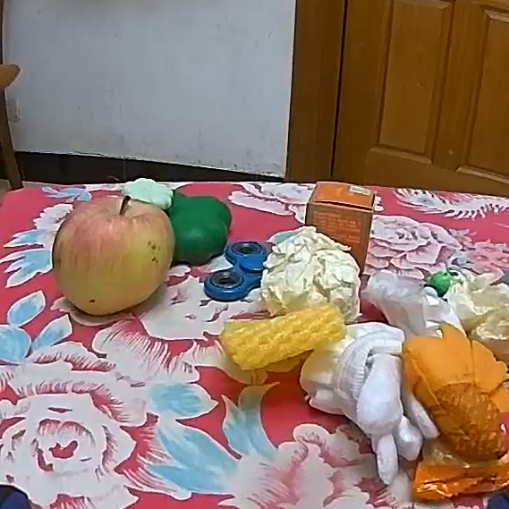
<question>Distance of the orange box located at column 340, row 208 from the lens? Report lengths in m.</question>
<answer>0.350 m</answer>
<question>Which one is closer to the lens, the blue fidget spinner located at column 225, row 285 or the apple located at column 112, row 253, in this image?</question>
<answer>the apple</answer>
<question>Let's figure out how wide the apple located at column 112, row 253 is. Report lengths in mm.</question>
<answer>72 mm</answer>
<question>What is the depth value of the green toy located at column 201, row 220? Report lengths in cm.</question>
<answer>38.2 cm</answer>
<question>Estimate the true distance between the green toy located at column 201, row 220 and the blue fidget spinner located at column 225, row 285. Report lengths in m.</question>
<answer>0.068 m</answer>
